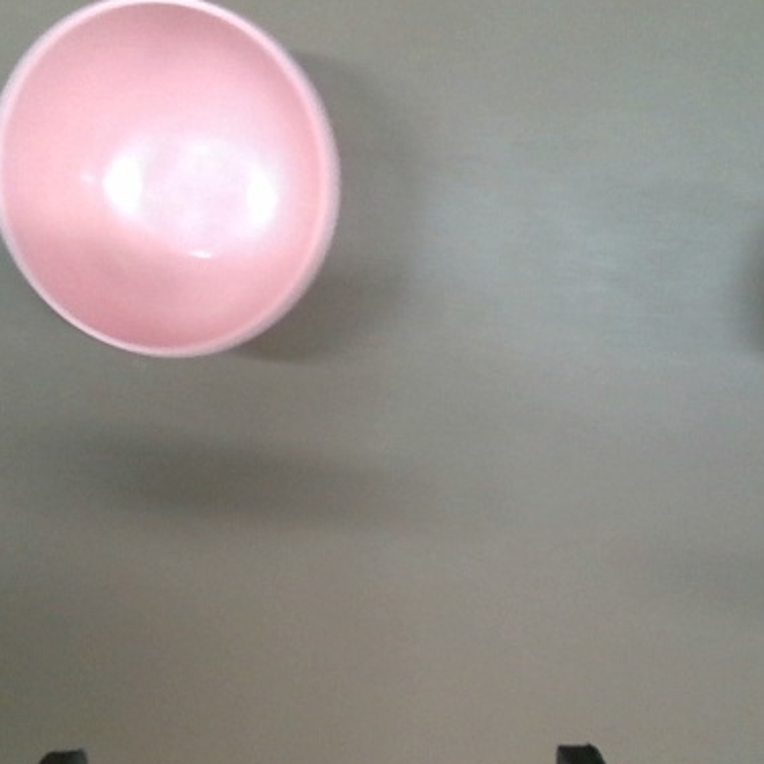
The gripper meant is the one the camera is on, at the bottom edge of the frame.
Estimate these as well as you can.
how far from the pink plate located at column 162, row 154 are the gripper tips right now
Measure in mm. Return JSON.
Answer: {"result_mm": 281}
